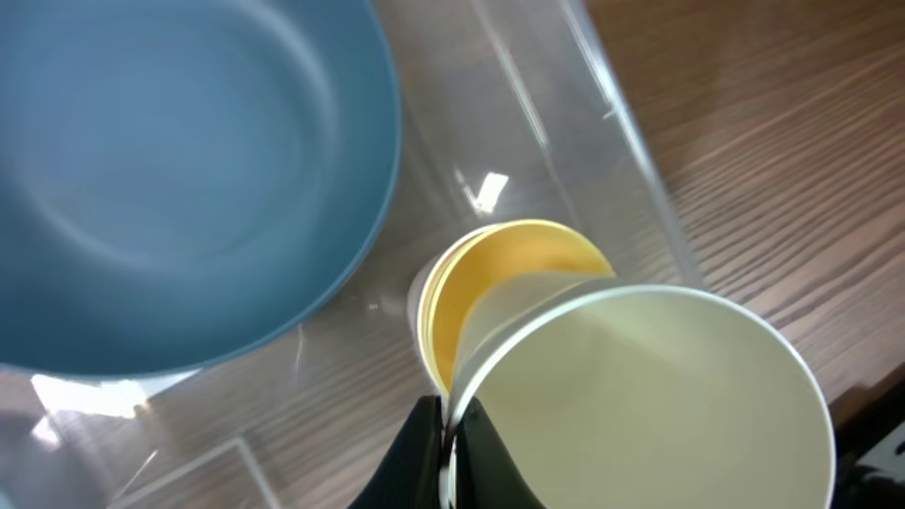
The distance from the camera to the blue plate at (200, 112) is 21.8cm.
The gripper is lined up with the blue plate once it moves 12.1cm to the left and 3.8cm up.
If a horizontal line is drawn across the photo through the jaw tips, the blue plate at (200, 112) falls above it.
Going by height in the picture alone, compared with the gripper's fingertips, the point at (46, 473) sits lower.
